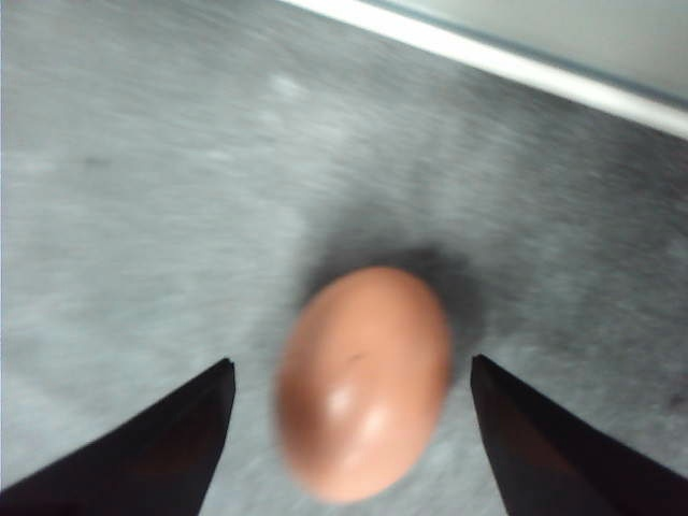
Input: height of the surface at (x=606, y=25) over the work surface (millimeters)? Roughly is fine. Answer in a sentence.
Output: It's 21 millimetres up.
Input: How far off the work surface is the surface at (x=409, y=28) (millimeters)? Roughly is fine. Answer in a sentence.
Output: It's 29 millimetres up.
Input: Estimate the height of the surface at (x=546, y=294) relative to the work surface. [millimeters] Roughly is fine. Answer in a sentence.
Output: Its height is 0 millimetres.
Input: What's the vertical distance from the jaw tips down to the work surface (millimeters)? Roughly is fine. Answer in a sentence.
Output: I'd estimate 22 millimetres.
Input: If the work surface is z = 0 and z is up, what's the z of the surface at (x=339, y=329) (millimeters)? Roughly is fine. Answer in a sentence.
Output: Its height is 33 millimetres.
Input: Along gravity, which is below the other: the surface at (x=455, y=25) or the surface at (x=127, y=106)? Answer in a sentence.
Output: It's the surface at (x=127, y=106).
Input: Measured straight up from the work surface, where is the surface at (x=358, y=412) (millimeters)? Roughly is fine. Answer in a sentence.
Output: Its height is 35 millimetres.
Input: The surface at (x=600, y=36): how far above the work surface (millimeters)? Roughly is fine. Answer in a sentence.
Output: It's 21 millimetres up.
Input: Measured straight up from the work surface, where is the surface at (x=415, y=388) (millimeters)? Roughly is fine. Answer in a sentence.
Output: Its height is 31 millimetres.
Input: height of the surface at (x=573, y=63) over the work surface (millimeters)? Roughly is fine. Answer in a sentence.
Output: Its height is 31 millimetres.
